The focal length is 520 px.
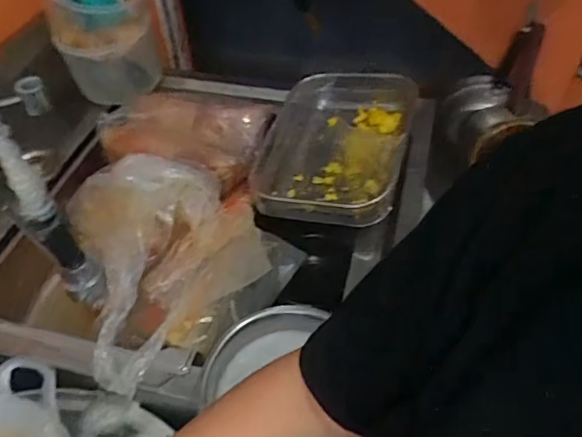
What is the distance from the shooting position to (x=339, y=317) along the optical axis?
14.93 inches

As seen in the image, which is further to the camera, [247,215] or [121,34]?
[121,34]

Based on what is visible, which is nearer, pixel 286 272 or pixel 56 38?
pixel 286 272

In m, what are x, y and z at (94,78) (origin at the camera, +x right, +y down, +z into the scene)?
(-0.347, -0.246, 0.924)

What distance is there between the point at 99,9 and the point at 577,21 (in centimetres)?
96.4

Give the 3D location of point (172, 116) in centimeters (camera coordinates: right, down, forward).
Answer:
(-19.5, -16.8, 86.2)

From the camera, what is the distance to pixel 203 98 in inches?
38.26

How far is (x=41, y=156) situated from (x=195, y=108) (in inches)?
10.02

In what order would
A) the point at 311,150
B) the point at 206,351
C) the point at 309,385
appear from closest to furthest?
the point at 309,385, the point at 206,351, the point at 311,150

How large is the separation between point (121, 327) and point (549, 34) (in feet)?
3.40

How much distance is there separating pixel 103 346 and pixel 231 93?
53.8 centimetres

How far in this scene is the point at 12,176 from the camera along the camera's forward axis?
1.637ft

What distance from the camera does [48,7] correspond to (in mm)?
796

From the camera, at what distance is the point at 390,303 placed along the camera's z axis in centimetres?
35.9

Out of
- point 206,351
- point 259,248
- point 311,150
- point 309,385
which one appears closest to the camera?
point 309,385

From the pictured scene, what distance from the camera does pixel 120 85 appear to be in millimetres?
947

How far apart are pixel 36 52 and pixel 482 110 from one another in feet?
3.06

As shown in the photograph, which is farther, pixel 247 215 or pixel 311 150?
pixel 311 150

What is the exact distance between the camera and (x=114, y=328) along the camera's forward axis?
62.0cm

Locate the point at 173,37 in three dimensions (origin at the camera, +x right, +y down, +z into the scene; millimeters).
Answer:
(-300, -462, 1340)

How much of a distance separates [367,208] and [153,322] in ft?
1.02

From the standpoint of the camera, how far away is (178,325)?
62.4cm

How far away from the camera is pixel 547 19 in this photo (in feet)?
3.60
